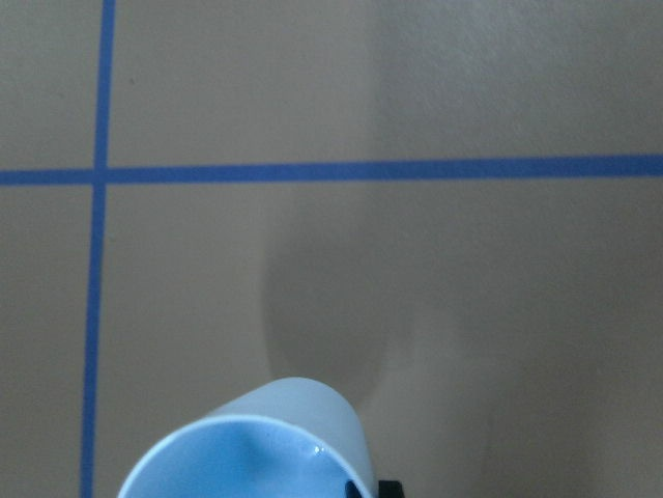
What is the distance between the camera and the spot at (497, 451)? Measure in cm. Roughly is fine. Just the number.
27

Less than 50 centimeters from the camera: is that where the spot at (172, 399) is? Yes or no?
yes

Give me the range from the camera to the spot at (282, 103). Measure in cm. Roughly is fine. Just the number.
31

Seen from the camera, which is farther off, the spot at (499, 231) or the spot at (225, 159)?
spot at (225, 159)

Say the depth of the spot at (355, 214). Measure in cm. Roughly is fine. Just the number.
29

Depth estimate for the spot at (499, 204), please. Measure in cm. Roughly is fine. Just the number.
27

